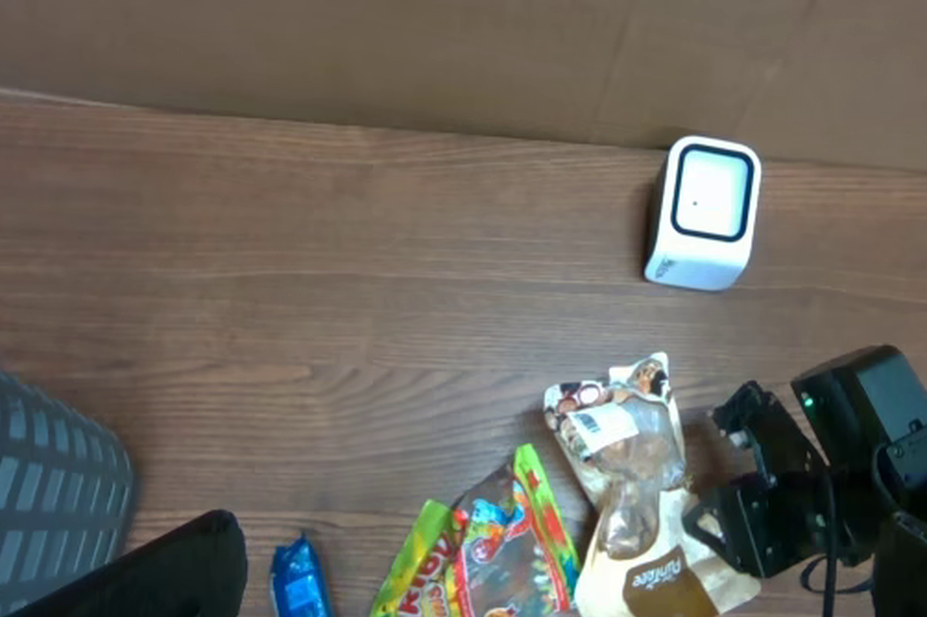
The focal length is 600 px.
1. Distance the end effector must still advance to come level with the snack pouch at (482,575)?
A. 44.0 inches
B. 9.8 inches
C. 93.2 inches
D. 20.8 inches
B.
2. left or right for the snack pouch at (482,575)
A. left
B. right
A.
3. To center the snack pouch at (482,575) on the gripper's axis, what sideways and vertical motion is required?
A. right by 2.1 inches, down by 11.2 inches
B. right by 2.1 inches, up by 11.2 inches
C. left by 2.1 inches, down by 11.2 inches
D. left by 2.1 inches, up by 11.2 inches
C.
